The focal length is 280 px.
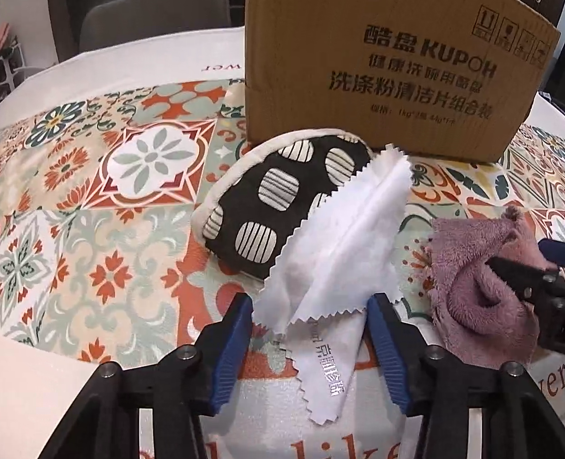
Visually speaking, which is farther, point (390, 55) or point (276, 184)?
point (390, 55)

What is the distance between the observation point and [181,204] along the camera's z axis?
0.543 ft

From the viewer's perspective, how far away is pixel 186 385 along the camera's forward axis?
6.7cm

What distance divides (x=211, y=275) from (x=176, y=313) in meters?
0.03

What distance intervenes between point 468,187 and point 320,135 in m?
0.14

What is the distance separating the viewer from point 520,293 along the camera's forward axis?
0.318ft

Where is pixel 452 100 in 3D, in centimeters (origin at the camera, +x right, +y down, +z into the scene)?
(11.9, -9.3, 15.7)

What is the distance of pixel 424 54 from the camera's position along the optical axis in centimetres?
13.2

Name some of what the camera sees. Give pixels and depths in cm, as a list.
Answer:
- thin white cloth (345, 250): 11.5 cm
- black spotted pouch (277, 201): 11.5 cm
- patterned tablecloth (84, 173): 18.2 cm
- cardboard box (385, 69): 14.4 cm

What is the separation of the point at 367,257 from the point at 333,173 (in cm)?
4.2

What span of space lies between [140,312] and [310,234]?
9.2 cm

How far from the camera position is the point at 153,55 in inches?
14.08

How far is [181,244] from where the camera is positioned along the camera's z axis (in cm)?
14.8

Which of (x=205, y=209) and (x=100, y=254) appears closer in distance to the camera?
(x=205, y=209)

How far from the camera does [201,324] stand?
123 mm

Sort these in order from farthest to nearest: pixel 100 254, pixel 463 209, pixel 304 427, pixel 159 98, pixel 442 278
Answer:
pixel 159 98
pixel 463 209
pixel 100 254
pixel 442 278
pixel 304 427

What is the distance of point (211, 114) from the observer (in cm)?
23.0

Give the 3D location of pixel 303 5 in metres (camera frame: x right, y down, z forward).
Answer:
(0.008, -0.119, 0.114)
